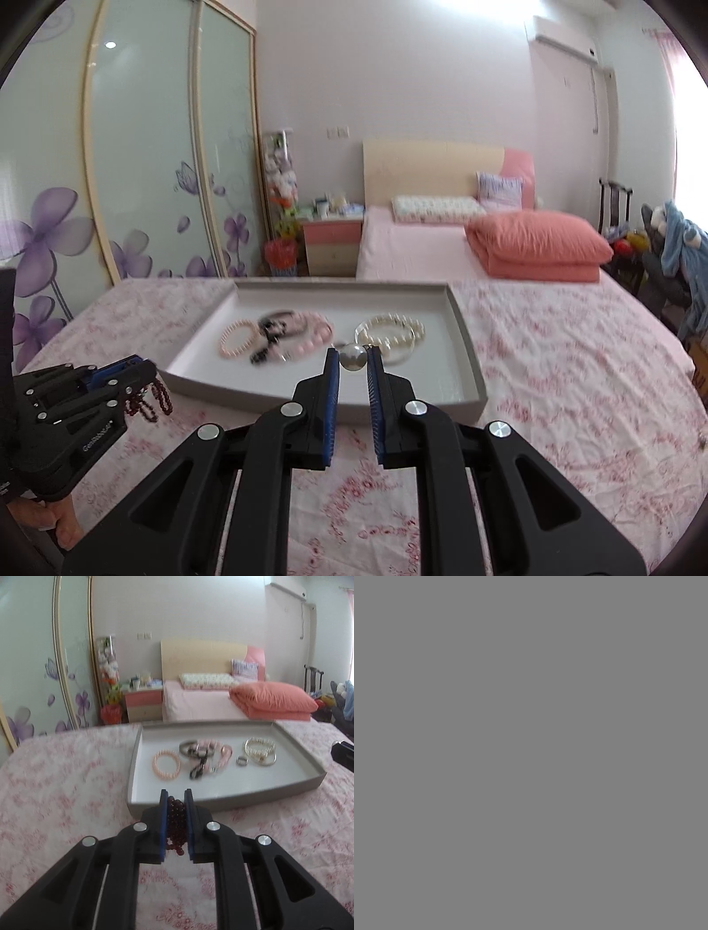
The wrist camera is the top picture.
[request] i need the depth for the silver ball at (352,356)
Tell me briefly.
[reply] 12 cm, roughly.
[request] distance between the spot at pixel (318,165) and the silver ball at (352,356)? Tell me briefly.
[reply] About 227 cm apart.
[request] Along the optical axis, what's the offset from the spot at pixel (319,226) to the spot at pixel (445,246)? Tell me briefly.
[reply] Just about -58 cm.
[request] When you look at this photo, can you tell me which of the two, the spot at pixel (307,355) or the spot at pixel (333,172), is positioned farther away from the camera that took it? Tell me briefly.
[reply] The spot at pixel (333,172) sits farther back.
